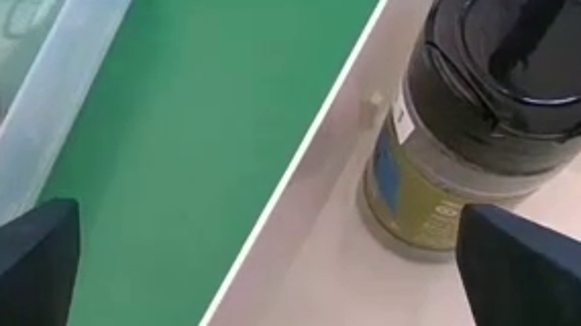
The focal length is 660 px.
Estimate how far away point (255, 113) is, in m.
0.254
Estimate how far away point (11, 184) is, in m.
0.215
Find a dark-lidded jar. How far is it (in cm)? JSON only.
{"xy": [504, 104], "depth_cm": 13.3}
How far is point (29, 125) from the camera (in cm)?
21.1
